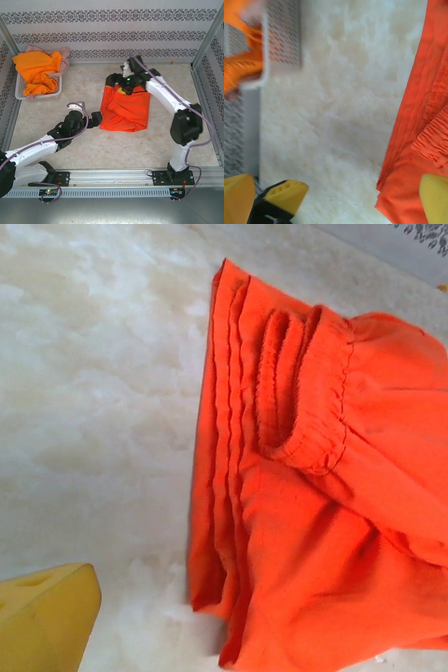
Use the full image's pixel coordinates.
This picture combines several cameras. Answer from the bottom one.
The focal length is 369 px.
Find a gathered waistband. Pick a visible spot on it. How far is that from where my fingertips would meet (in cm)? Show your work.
Where the fingertips would meet: pixel (281, 585), depth ≈ 9.4 cm
Gathered waistband: pixel (308, 411), depth ≈ 26.3 cm
Forward = object depth − fingertip depth = 26.3 − 9.4 = 16.9 cm
Right of the fingertips ≈ 2.1 cm
Down from the fingertips ≈ -6.2 cm
Total distance = √(forward² + right² + down²) = √(16.9² + 2.1² + (-6.2)²) = 18.1 cm
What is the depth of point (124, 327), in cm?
26.5
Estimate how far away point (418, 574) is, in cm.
28.1
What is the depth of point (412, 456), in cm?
30.2
